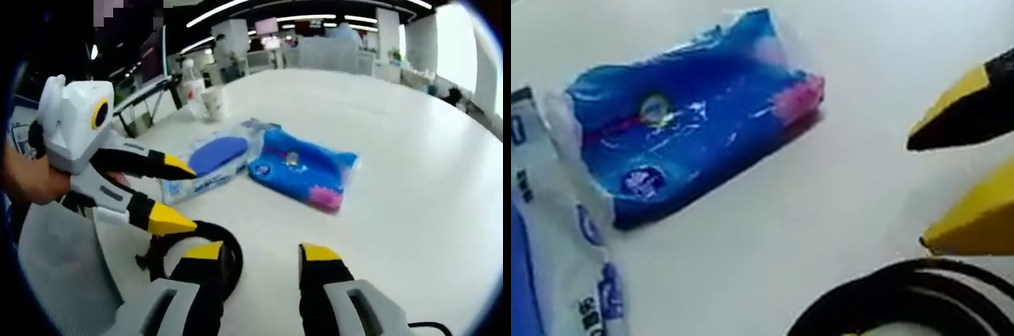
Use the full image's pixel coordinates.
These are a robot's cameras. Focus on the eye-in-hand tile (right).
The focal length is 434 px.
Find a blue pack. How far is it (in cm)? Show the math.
Location: (686, 120)
Edge pixels: (664, 51), (732, 178)
Size in pixels = sqrt((732 - 664)^2 + (178 - 51)^2) = 144 px
Physical size ≈ 7.6 cm
Distance = focal length * physical size / size in pixels = 434 * 7.6 / 144 = 22.9 cm
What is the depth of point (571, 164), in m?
0.200
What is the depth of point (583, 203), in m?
0.192
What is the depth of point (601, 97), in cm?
19.9
